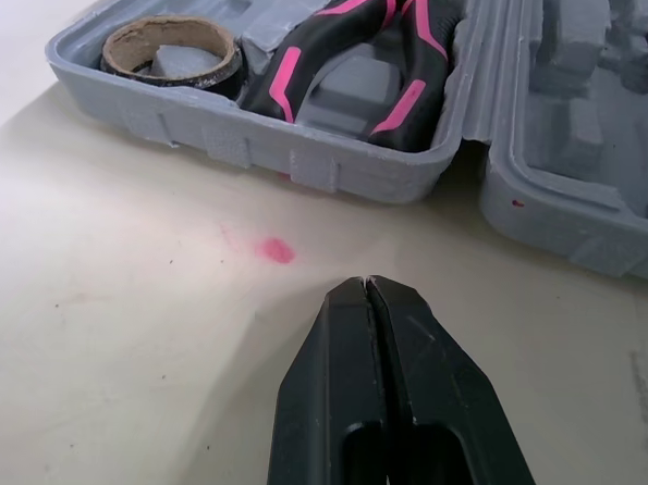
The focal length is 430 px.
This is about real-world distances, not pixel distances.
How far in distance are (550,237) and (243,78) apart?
3.94 inches

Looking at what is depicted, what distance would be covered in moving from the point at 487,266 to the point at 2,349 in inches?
4.32

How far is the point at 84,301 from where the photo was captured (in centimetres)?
9.6

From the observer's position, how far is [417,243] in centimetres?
11.0

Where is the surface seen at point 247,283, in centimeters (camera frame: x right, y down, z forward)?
(-1.8, 1.0, 10.1)

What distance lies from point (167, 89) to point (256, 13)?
0.235 ft

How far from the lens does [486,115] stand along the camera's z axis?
11.3 centimetres

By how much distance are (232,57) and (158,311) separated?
8.1 centimetres

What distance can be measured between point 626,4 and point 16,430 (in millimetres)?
253

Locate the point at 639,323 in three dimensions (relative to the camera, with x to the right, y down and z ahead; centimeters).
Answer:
(7.4, 1.9, 9.9)

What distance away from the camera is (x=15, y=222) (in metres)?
0.11

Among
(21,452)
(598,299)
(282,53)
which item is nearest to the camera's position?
(21,452)

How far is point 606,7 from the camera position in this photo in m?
0.17

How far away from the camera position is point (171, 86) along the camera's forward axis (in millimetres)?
120

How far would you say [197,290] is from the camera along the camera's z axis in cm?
9.9

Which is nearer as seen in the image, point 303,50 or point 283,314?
point 283,314

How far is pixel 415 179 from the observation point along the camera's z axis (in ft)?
0.35

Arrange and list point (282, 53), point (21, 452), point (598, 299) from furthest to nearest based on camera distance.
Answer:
point (282, 53) > point (598, 299) > point (21, 452)

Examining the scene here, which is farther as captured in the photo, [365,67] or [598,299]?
[365,67]

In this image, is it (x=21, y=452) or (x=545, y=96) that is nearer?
(x=21, y=452)

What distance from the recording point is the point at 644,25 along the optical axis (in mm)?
169

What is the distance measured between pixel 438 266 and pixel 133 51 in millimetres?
115

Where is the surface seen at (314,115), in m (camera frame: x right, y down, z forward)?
(-0.003, -0.039, 0.133)
